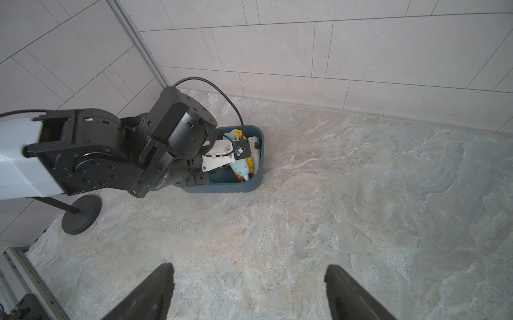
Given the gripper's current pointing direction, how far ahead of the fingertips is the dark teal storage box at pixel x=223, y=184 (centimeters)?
29.2 centimetres
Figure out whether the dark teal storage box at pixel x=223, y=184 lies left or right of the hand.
left
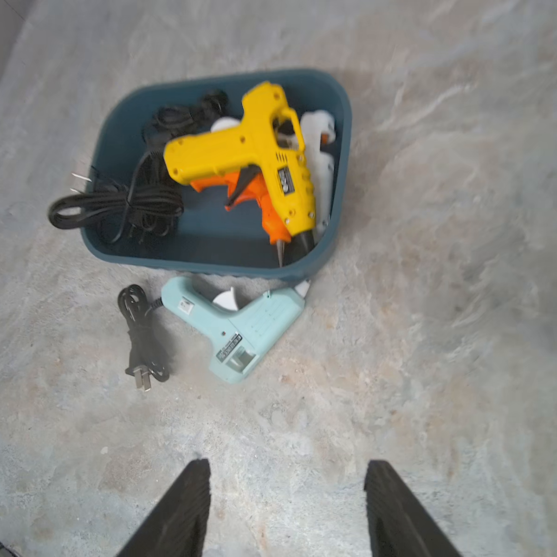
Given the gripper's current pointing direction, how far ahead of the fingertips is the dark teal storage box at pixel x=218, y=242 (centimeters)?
25.6 centimetres
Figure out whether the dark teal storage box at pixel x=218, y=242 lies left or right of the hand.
left
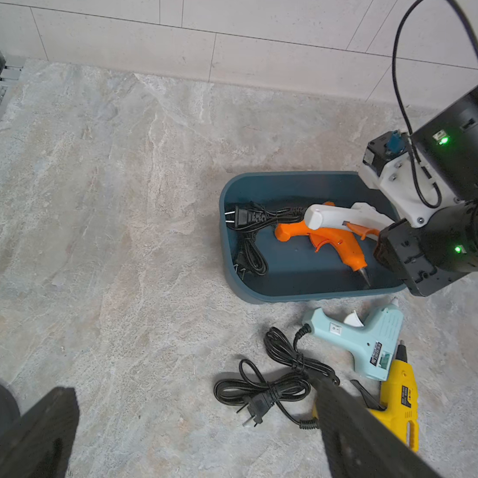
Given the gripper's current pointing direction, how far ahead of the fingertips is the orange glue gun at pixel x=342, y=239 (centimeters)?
29.4 centimetres
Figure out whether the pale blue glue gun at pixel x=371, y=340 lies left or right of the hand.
right
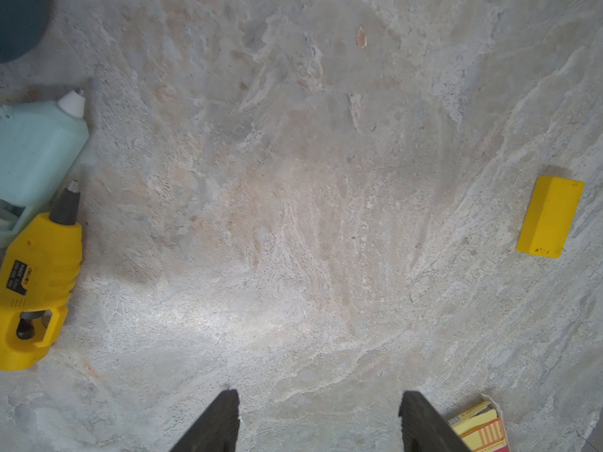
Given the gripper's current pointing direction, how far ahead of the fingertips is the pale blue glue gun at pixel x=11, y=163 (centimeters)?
10.2 centimetres
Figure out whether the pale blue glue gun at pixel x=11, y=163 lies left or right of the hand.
left
